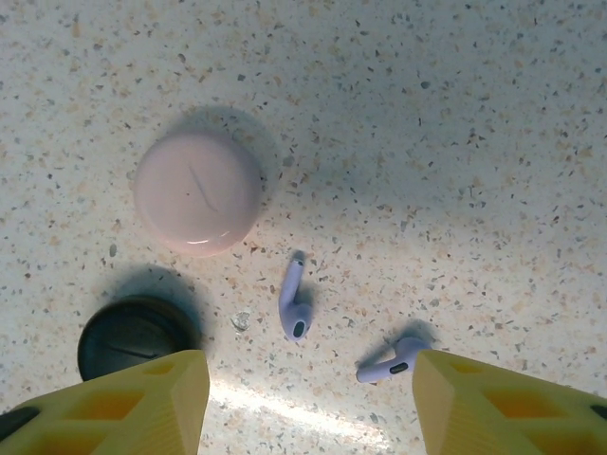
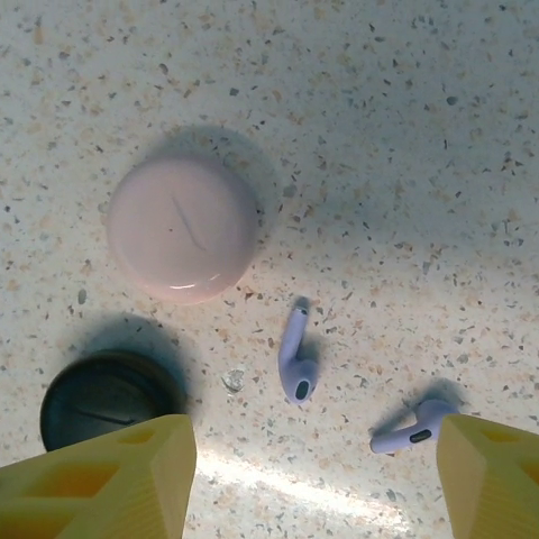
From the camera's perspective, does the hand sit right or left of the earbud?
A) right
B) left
B)

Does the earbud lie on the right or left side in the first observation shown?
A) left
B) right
B)

